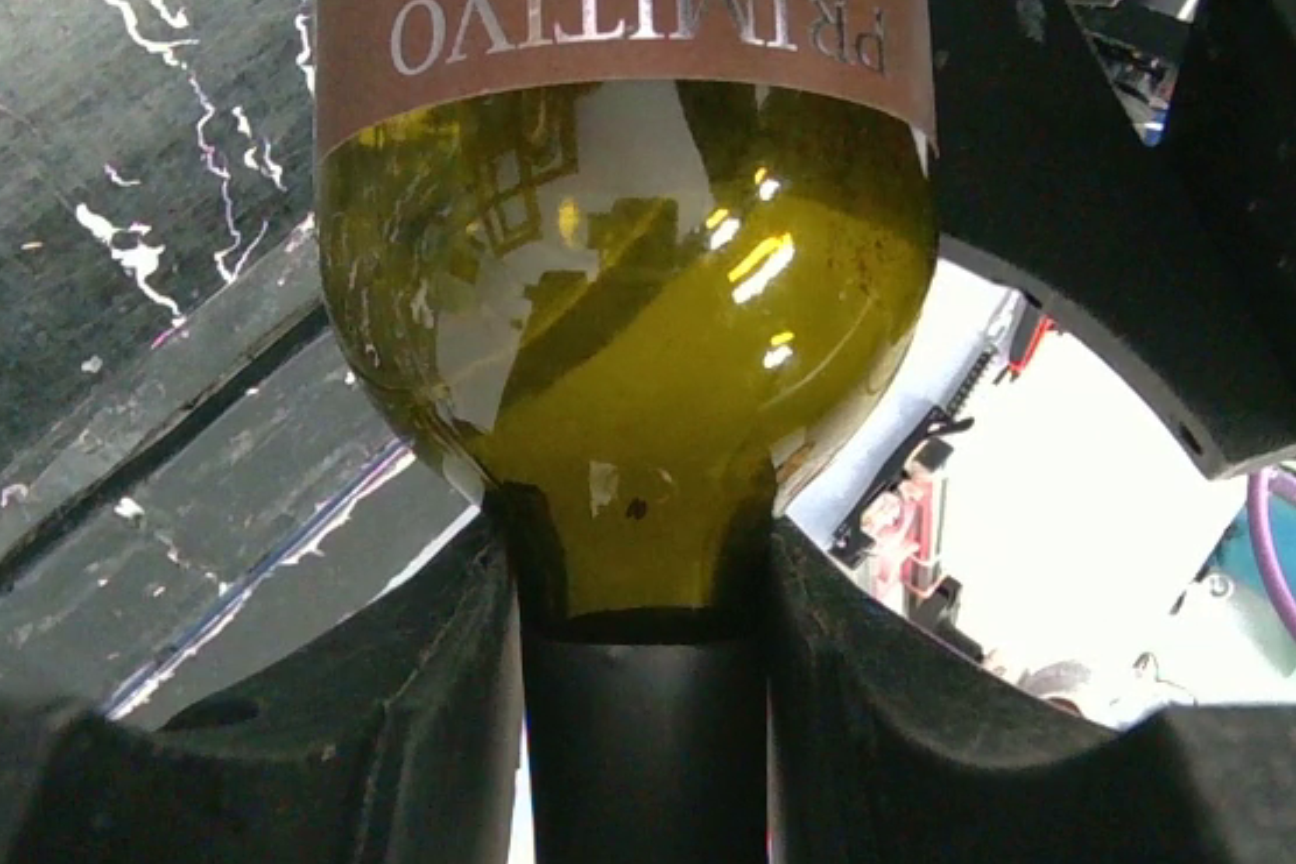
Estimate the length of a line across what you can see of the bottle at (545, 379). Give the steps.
Actual span ≈ 5.7 cm
Edge pixels: (360, 379), (889, 379)
Apparent span = 889 - 360 = 529 px
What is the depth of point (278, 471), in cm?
32.8
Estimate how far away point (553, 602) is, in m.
0.11
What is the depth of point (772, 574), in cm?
11.3
